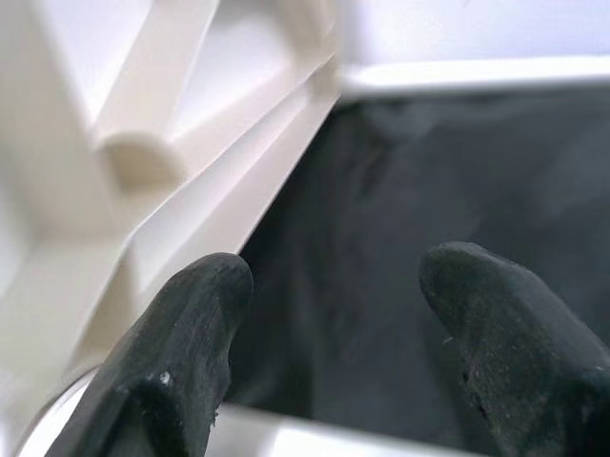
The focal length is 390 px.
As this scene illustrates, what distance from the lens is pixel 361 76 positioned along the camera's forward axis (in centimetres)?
51.2

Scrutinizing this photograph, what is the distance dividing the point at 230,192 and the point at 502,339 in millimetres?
221

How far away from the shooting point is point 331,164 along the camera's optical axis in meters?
0.325

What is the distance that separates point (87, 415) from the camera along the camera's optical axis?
0.181ft

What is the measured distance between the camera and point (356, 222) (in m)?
0.235

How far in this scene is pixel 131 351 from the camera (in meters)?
0.062

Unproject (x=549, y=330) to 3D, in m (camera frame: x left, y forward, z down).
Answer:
(-0.039, 0.061, 0.018)

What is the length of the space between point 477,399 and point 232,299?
0.177ft

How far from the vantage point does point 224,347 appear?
0.267 feet

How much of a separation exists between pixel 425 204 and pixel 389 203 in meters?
0.023

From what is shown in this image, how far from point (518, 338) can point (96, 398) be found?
6.7 centimetres

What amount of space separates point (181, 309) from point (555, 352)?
0.061m

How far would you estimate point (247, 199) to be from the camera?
264 millimetres

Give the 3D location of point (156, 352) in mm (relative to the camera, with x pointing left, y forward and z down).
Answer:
(23, 60, 21)

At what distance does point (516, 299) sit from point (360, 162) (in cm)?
26.3

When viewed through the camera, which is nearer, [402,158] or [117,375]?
[117,375]

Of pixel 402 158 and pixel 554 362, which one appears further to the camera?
pixel 402 158

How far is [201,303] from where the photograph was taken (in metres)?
0.073

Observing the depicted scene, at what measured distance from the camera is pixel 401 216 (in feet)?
0.769

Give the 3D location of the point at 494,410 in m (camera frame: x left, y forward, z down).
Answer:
(-0.035, 0.070, 0.035)
